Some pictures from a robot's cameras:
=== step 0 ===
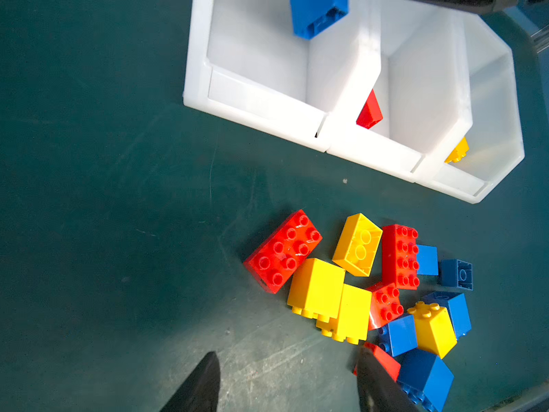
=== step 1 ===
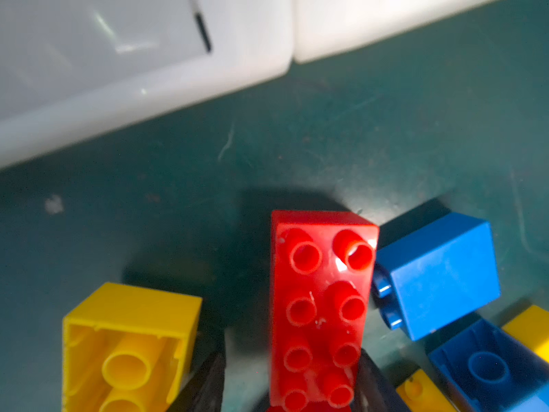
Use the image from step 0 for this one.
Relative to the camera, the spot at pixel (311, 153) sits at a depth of 23 cm.
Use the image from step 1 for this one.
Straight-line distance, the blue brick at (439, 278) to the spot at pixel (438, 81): 7 cm.
